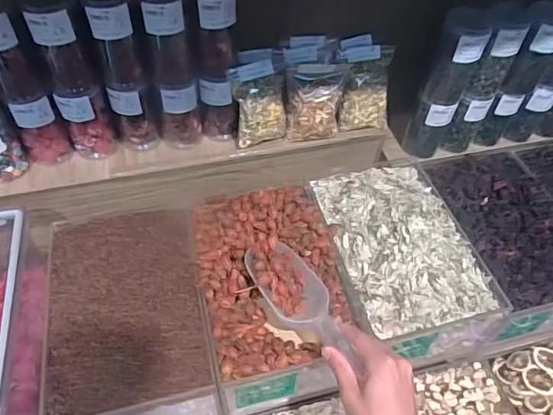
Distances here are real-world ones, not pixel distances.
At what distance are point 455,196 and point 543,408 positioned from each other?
0.341m

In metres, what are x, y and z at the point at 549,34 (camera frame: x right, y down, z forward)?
(0.398, -0.252, 0.658)

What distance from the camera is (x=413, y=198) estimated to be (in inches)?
26.86

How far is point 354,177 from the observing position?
744mm

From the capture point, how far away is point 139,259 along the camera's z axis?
2.018ft

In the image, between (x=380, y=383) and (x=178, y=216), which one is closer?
(x=380, y=383)

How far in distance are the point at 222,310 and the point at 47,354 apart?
221 mm

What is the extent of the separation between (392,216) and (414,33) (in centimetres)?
29.8

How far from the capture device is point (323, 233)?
2.192 ft

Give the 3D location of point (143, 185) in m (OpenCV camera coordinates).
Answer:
(-0.213, -0.035, 0.722)

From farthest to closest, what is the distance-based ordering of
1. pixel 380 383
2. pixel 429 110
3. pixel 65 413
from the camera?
pixel 429 110 > pixel 65 413 > pixel 380 383

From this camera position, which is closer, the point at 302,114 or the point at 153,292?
the point at 153,292

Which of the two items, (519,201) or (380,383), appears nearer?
(380,383)

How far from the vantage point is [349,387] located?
18.92 inches

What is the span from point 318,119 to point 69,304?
444mm

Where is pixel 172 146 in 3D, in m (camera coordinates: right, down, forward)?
(-0.169, -0.100, 0.733)

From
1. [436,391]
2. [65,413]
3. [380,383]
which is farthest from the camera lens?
[436,391]

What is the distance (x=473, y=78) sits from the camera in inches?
27.58

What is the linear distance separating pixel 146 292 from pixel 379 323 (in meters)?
0.307

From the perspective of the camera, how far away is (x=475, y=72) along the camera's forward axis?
0.690 m

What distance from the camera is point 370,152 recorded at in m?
0.795

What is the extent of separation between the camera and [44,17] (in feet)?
1.773

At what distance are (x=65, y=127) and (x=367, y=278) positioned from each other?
495 millimetres
